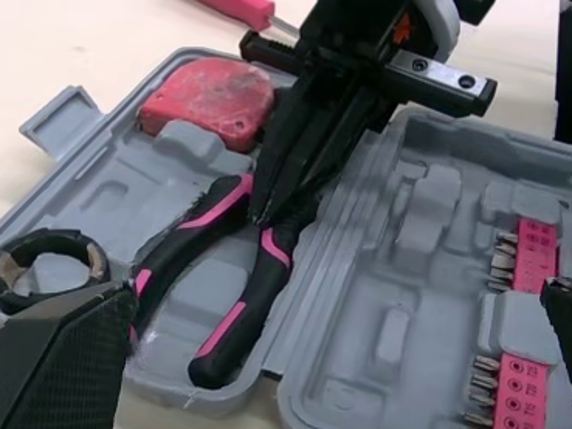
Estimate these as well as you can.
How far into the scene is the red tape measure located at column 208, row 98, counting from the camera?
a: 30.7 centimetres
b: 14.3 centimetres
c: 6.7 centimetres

a: 30.7 centimetres

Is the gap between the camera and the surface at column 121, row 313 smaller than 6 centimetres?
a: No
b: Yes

a: No

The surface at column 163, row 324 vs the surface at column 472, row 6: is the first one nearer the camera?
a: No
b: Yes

b: Yes

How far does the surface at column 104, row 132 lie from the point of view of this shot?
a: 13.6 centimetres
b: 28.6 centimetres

b: 28.6 centimetres

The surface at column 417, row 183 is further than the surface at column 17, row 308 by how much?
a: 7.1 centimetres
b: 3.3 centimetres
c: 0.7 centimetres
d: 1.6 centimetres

a: 7.1 centimetres

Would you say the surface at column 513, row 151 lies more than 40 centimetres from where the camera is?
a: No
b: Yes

a: No

